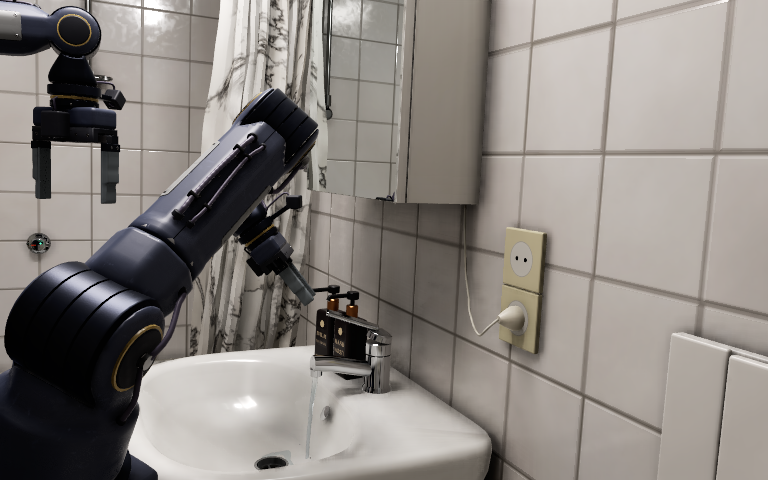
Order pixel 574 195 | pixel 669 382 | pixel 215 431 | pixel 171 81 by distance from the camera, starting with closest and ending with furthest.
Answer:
pixel 669 382 < pixel 574 195 < pixel 215 431 < pixel 171 81

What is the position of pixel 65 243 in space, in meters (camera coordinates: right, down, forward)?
(-1.026, 0.011, 2.031)

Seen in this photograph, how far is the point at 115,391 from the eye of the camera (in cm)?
58.8

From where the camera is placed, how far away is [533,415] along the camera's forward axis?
884mm

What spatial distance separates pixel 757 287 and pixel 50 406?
660 millimetres

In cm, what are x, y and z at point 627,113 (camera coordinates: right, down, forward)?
(28.2, -14.6, 72.9)

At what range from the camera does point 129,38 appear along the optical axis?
6.698 ft

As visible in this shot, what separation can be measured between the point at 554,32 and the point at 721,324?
43.4 centimetres

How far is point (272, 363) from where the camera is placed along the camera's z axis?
1.297m

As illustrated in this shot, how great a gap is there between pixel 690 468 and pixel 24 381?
2.126ft

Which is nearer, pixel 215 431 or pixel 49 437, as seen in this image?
pixel 49 437

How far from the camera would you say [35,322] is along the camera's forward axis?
1.838 feet

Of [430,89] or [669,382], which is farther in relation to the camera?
[430,89]

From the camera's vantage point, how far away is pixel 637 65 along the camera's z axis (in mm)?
716

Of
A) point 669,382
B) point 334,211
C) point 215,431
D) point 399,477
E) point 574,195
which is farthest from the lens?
point 334,211

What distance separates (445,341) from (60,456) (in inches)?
25.97

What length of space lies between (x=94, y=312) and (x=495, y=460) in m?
0.648

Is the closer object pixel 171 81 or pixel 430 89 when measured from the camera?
pixel 430 89

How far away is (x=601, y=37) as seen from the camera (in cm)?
76.5

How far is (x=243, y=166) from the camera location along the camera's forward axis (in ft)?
2.375

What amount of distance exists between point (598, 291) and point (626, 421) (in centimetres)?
15.4

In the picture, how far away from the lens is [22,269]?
1988mm

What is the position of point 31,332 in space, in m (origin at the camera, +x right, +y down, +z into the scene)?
(-0.313, 0.082, 0.560)
